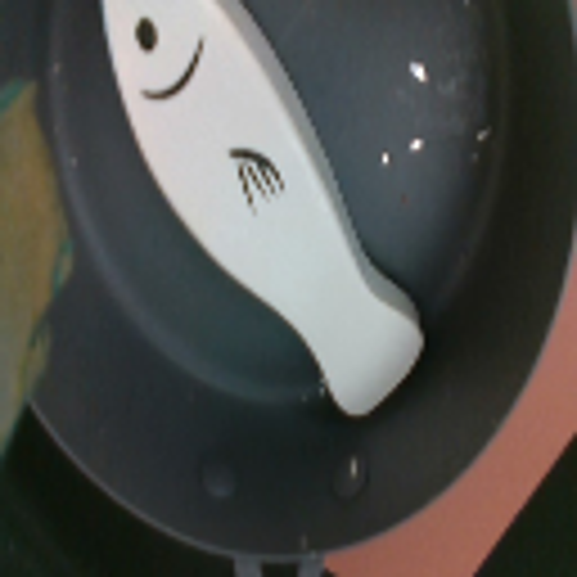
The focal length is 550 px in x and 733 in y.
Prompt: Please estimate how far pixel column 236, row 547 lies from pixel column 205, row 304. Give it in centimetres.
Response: Best guess: 5.0 centimetres.

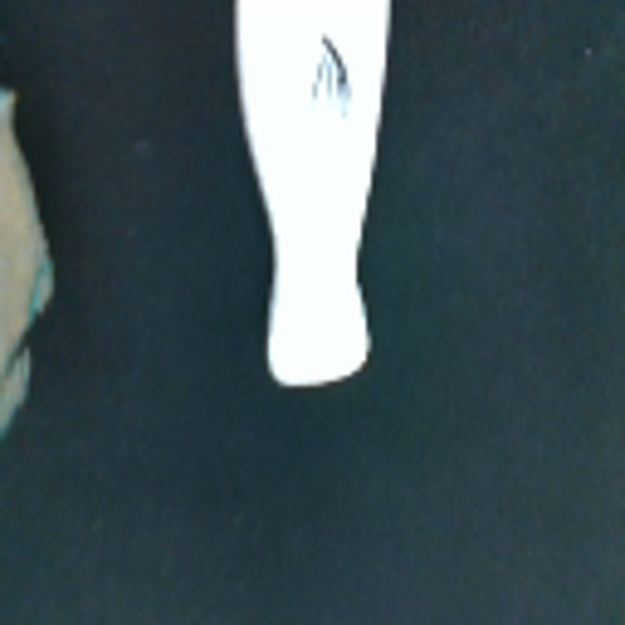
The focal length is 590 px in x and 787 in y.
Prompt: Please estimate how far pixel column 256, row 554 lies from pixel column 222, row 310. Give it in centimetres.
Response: Best guess: 6.4 centimetres.

